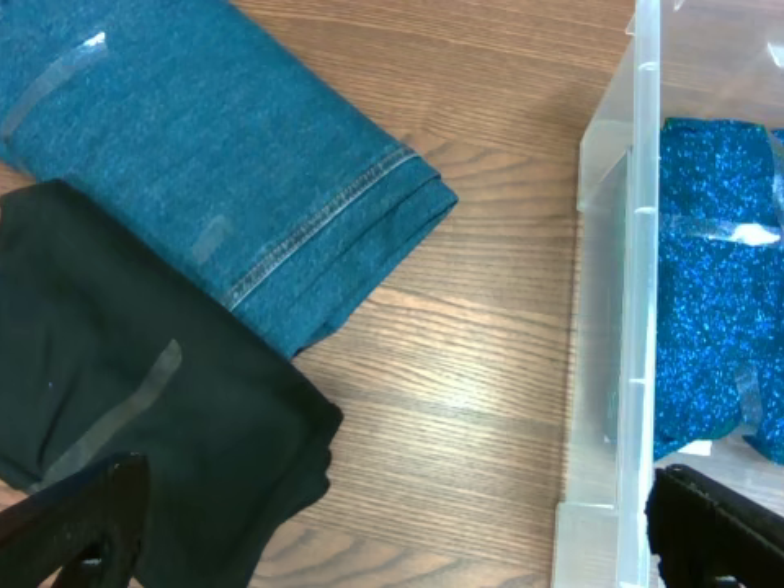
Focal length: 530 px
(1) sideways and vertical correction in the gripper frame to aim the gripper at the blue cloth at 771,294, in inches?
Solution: right 8.9 and down 2.7
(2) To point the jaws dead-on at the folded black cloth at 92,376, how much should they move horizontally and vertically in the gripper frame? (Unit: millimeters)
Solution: left 178 and down 102
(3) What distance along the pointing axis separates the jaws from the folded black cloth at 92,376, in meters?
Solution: 0.178
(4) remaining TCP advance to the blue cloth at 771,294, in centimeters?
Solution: 22.0
